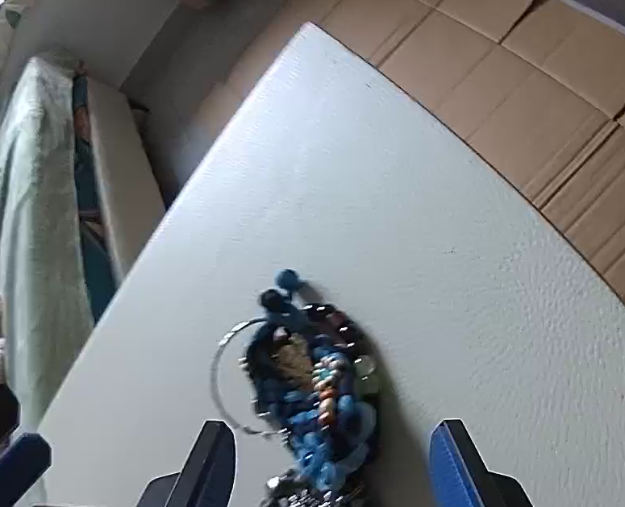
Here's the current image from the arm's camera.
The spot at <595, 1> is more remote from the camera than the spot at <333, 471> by 414 mm.
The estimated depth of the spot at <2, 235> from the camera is 765 mm.
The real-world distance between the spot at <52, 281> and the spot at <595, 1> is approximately 867 mm.
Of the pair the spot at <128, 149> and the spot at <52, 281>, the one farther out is the spot at <128, 149>.
